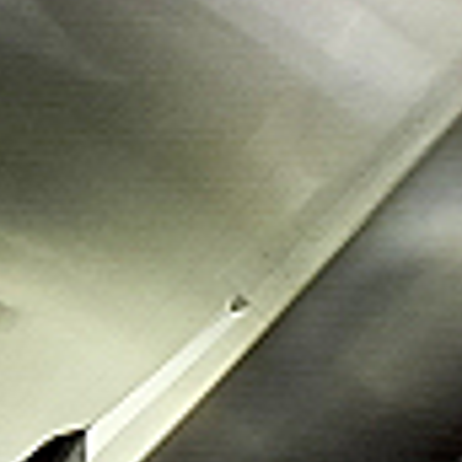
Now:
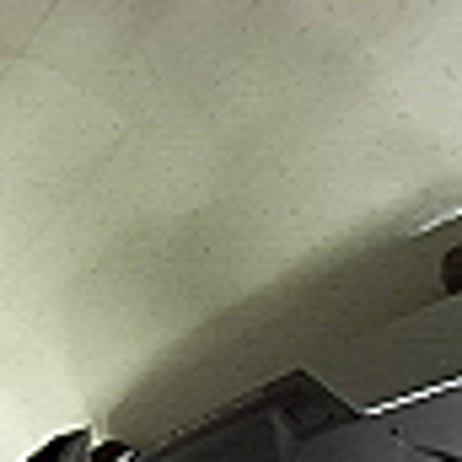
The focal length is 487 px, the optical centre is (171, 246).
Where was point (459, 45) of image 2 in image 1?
out of view
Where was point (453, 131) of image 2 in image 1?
out of view
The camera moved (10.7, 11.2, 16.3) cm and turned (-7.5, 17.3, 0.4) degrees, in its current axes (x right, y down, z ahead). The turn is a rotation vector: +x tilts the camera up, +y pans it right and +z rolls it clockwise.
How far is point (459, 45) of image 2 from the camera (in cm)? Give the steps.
Match in image 1: out of view, so can't triangulate
Depth by eye ~ 50.9 cm
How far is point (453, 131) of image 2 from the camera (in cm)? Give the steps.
Match in image 1: out of view, so can't triangulate
Depth by eye ~ 52.2 cm
